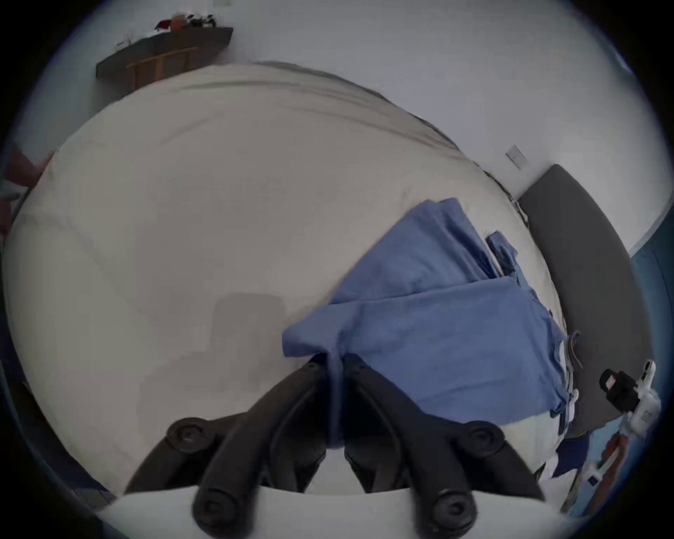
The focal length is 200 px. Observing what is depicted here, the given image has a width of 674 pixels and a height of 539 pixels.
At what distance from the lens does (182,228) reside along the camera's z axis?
138mm

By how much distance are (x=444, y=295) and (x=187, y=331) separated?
0.798 ft

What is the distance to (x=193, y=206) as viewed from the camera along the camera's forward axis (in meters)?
0.148

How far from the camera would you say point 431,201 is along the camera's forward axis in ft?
0.955

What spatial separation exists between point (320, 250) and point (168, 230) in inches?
5.60

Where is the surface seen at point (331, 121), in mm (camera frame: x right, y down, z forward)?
(-12, -305, 335)

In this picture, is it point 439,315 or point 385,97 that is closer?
point 439,315

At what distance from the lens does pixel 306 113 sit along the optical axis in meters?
0.320

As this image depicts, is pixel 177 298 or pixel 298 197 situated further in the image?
pixel 298 197

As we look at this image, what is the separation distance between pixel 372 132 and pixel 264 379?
1.600 feet

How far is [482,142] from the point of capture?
2.767 ft

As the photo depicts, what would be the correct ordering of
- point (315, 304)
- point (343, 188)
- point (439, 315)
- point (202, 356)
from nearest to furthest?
point (202, 356) < point (315, 304) < point (439, 315) < point (343, 188)

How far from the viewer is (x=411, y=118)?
0.769m

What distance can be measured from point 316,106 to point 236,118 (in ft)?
0.729

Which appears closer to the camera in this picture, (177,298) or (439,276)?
(177,298)

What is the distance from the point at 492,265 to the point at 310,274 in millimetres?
294

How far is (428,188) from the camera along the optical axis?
335 mm

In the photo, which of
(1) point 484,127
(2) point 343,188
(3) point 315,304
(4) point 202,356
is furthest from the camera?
(1) point 484,127

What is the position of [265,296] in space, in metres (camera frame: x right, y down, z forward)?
(-0.055, 0.020, 0.147)

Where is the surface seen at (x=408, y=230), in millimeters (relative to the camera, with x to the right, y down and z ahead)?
(87, -49, 233)

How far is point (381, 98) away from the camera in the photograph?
81.3cm

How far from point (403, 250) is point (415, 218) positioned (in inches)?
2.85

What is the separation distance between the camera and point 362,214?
217mm
